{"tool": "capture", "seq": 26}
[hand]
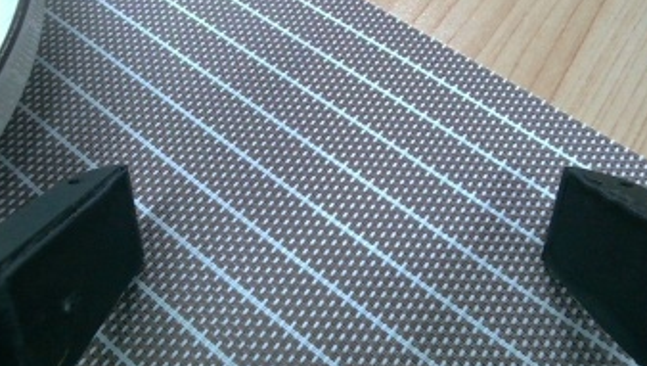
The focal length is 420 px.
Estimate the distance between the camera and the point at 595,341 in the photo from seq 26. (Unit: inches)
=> about 3.5 inches
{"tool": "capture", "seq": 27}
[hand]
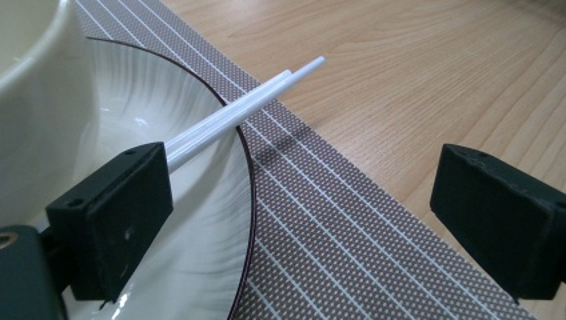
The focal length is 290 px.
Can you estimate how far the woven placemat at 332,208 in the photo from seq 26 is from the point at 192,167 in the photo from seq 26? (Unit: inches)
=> about 1.4 inches
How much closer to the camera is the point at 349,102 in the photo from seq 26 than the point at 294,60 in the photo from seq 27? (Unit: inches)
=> 3.3 inches
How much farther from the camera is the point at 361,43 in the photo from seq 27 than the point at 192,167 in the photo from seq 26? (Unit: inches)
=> 4.5 inches
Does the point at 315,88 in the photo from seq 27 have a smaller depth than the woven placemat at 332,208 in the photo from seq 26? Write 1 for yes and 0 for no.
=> 0
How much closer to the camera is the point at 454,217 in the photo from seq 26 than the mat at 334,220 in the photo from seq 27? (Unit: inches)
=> 1.2 inches
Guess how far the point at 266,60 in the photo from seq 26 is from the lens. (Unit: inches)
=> about 4.6 inches
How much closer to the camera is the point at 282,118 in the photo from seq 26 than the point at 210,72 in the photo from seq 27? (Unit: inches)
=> 2.8 inches
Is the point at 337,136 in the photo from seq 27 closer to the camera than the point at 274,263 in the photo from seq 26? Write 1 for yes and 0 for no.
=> 0
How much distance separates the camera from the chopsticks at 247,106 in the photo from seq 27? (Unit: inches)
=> about 4.8 inches
